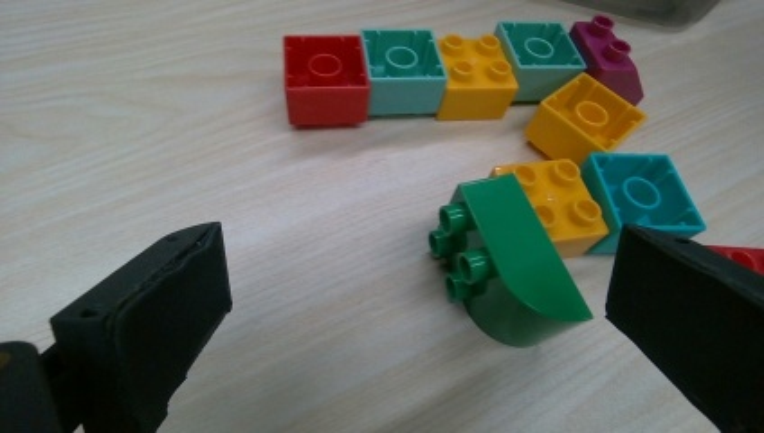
Q1. A hand reaching in from which edge of the photo is more likely to knock the green block at [510, 280], left or right?
A1. right

Q2. Reading the photo row by row from the bottom, which of the turquoise brick at [404, 64] or the green block at [510, 280] would you reach first?
A2. the green block

Q3. If I pad the canvas so the green block at [510, 280] ends up centred, which side needs no padding, right or left?
A3. left

Q4. If the turquoise brick at [404, 64] were moved to exactly where the green block at [510, 280] is, would it look smaller in the photo?
A4. no

